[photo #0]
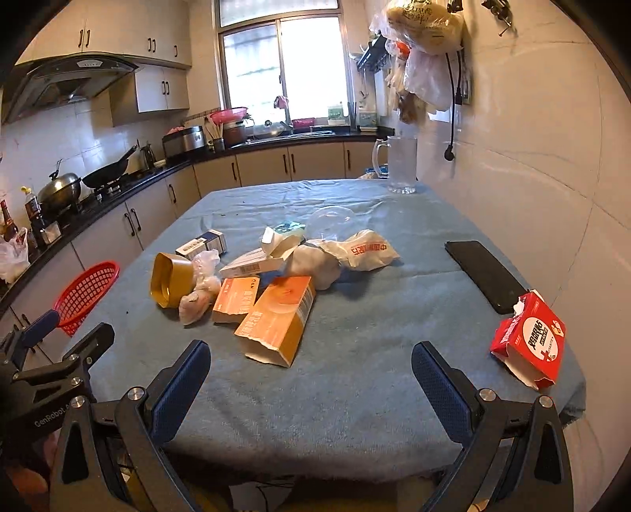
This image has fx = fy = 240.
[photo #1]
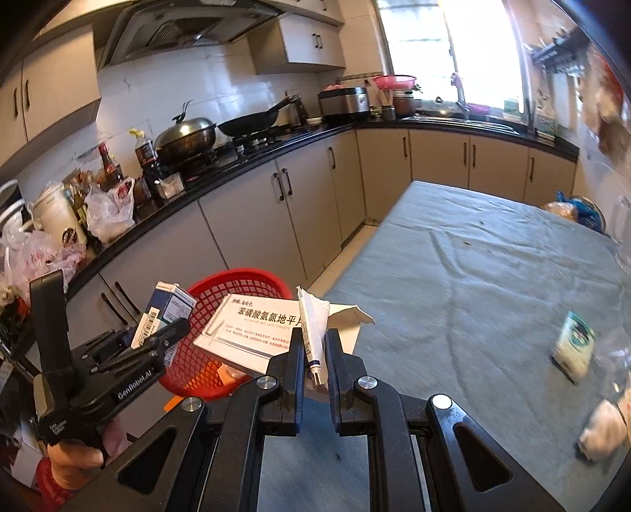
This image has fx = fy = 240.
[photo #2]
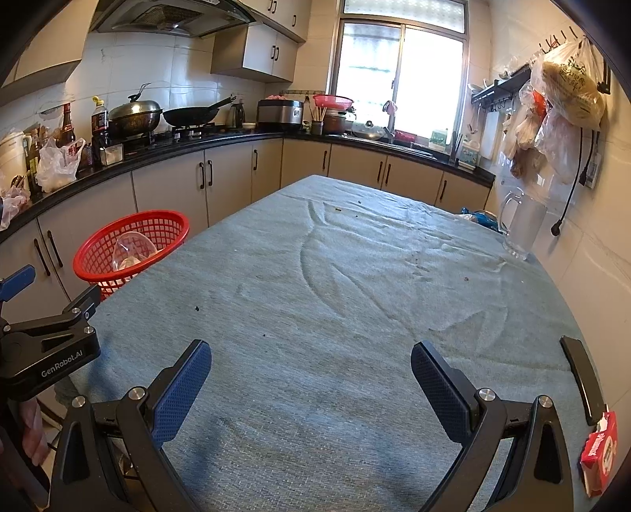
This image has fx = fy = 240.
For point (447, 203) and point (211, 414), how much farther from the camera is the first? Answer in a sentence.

Taking point (211, 414) as the reference, point (447, 203) is farther away by 1.193 m.

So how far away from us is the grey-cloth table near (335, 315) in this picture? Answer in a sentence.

The z-distance from the camera to the grey-cloth table near (335, 315) is 0.229 m.

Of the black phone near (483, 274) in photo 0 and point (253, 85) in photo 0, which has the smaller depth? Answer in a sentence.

Between the black phone near (483, 274) in photo 0 and point (253, 85) in photo 0, the one closer to the camera is the black phone near (483, 274) in photo 0.

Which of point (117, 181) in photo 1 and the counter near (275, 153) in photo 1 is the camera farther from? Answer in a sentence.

Between point (117, 181) in photo 1 and the counter near (275, 153) in photo 1, the more distant from the lens is the counter near (275, 153) in photo 1.

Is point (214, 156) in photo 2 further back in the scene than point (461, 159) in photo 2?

no

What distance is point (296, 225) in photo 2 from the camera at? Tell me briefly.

Point (296, 225) in photo 2 sits 0.379 m from the camera.

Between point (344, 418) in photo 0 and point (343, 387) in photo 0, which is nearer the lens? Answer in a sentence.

Measured from the camera, the closer of point (343, 387) in photo 0 and point (344, 418) in photo 0 is point (344, 418) in photo 0.

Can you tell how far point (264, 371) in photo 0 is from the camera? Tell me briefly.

Point (264, 371) in photo 0 is at a depth of 0.201 m.

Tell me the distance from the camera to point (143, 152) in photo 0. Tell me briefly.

The scene depth at point (143, 152) in photo 0 is 1.418 m.

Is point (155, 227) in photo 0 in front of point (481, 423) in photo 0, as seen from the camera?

no

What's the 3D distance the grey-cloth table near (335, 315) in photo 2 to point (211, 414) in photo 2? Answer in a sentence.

The grey-cloth table near (335, 315) in photo 2 and point (211, 414) in photo 2 sit about 0.144 m from each other.

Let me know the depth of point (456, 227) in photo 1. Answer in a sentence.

The distance from the camera to point (456, 227) in photo 1 is 0.351 m.

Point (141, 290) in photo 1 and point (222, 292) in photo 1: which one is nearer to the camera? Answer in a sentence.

Between point (141, 290) in photo 1 and point (222, 292) in photo 1, the one more in the foreground is point (222, 292) in photo 1.

